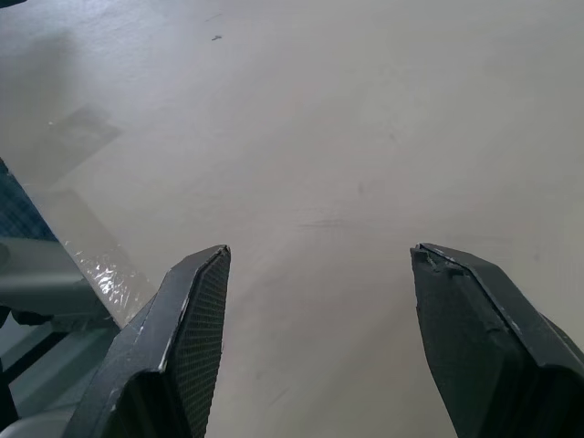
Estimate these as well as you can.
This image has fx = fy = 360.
[request] How far does the camera sit from the spot at x=127, y=55? Give it in centimeters.
[reply] About 30.0 centimeters from the camera.
[request] Find the real distance, not the image one, between the spot at x=202, y=395 and the spot at x=244, y=217. Give it in centimeters.
[reply] ~10.7 centimeters
[request] Is the spot at x=202, y=395 nearer the camera than the spot at x=111, y=139 is?
[reply] yes
